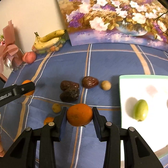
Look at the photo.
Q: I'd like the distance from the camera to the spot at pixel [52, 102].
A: 21.8 centimetres.
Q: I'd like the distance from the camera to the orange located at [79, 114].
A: 9.3 centimetres.
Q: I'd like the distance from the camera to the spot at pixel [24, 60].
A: 38.6 centimetres.
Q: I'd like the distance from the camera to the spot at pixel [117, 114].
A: 16.6 centimetres.
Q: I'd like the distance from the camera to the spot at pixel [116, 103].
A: 18.2 centimetres.
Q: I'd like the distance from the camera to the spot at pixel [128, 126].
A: 14.3 centimetres.
